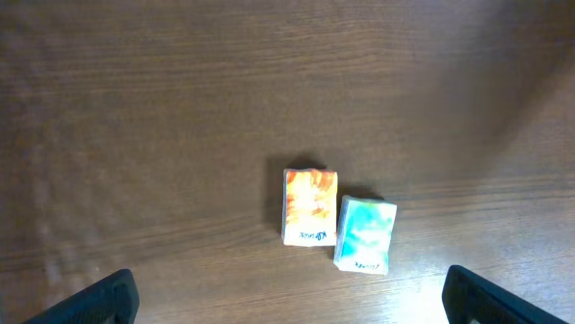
<question>Fingertips to the teal packet near column 367, row 215: how far?
[A] 23 centimeters
[B] 13 centimeters</question>
<answer>[A]</answer>
